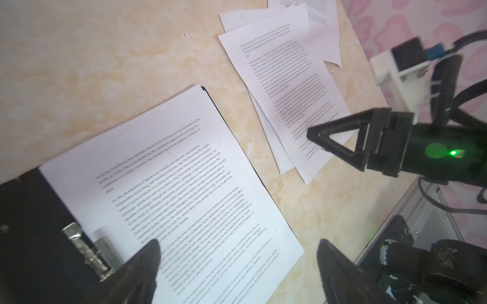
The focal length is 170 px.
**As the gripper's camera sees it, which way, up or down, to aim at the metal clip at column 86, row 253? Not visible? Then just say unknown.**
Down.

